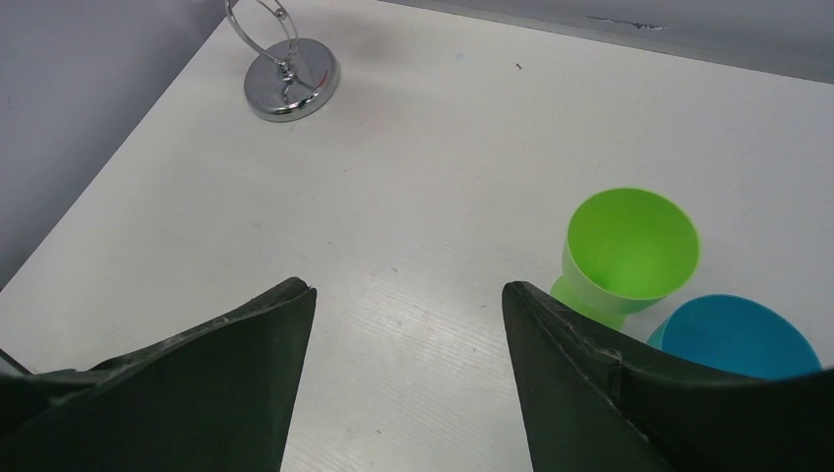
With pixel columns counted from the left edge, is the centre column minus the green cup at pixel <632, 248>'s column positive or negative?

negative

Would turning the camera right reduce the error in centring the blue cup at pixel <722, 331>?

yes

If detections are sorted by top-left-origin y in descending order, which comes first, the green cup at pixel <632, 248> or the blue cup at pixel <722, 331>?

the blue cup

With a left-right mirroring error, which side of the gripper would the green cup at pixel <632, 248> show up on in the camera image, right or left?

left

